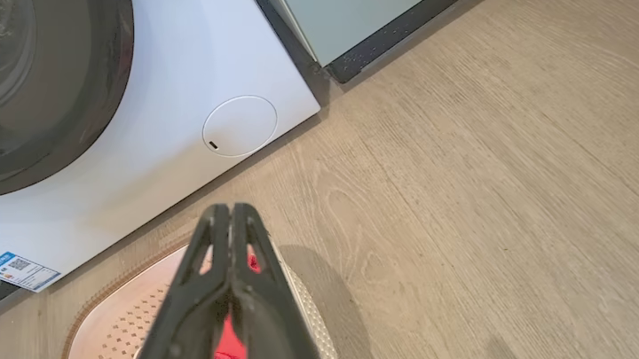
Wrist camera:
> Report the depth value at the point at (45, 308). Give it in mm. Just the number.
734
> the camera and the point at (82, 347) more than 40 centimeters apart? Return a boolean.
True
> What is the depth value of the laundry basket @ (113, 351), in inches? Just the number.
20.5
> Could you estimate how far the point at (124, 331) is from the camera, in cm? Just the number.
52.4
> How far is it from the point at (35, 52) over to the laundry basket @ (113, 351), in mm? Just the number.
371
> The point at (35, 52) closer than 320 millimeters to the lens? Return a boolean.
False
